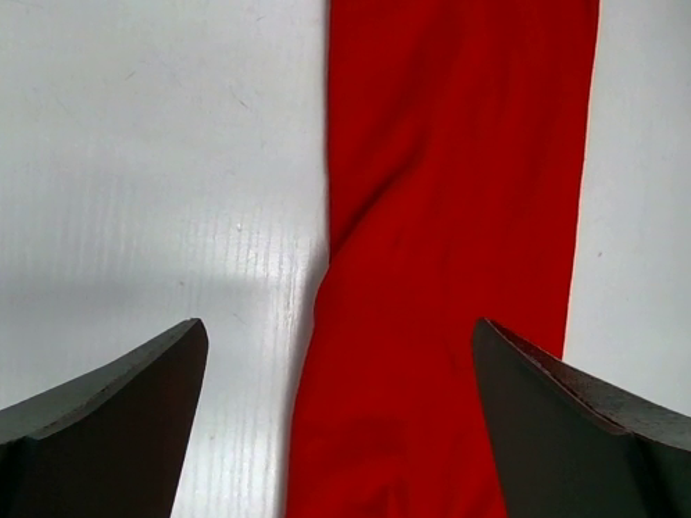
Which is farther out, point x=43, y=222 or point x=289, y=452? point x=289, y=452
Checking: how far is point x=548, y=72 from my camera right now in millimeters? roughly 308 mm
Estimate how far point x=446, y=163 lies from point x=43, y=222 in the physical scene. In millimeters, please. roughly 189 mm
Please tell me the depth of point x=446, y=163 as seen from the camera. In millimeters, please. roughly 282 mm
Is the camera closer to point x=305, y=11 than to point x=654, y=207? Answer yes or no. yes
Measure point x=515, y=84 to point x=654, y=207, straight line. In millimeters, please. roughly 130 mm
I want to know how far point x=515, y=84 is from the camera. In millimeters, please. roughly 300 mm
